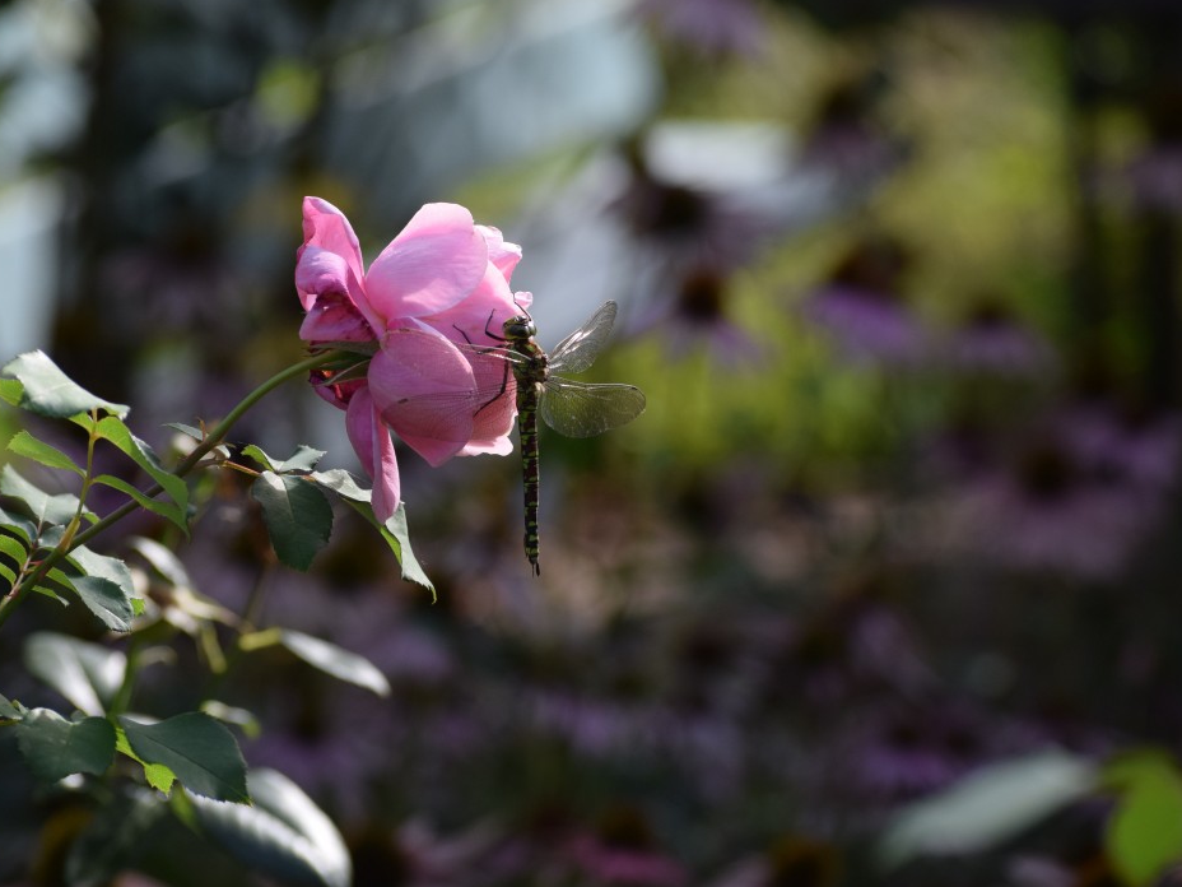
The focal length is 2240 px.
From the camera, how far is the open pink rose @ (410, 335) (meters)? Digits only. 0.547
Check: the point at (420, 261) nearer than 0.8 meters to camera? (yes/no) Yes.
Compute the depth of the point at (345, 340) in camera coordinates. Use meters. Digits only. 0.553
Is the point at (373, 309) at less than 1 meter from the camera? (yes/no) Yes.
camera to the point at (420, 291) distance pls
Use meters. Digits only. 0.547
